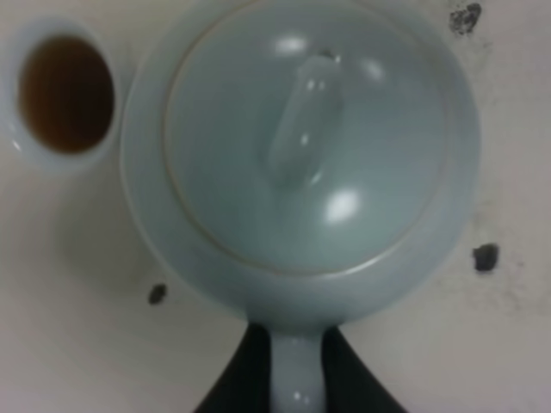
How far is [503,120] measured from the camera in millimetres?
191

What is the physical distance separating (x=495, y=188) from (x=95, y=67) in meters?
0.162

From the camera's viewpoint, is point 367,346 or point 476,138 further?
point 367,346

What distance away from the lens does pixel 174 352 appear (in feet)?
0.820

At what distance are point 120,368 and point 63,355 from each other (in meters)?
0.034

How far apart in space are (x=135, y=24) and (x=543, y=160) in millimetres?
167

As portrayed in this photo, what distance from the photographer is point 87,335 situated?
0.264m

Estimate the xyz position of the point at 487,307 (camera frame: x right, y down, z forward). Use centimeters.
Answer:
(8.2, 4.0, 20.3)

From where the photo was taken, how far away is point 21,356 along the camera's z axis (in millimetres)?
280

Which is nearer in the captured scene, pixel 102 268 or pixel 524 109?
pixel 524 109

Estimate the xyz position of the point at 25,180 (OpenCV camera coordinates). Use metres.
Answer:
(-0.122, -0.012, 0.259)

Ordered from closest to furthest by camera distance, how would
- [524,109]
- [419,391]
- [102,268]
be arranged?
[524,109]
[419,391]
[102,268]

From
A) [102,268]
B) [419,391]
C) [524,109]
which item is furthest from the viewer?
[102,268]

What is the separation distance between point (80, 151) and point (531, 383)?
7.60 inches

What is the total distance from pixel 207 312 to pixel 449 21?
15.7 cm

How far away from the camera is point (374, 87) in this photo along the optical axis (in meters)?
0.192

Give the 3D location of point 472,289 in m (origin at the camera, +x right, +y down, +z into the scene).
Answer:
(0.077, 0.033, 0.204)

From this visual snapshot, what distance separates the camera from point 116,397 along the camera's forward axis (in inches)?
10.43

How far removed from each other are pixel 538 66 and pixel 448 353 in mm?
113

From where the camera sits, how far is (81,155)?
0.646 feet

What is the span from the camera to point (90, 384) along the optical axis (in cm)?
26.9

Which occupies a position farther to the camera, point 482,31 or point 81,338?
point 81,338

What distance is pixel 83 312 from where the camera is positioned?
0.263 metres
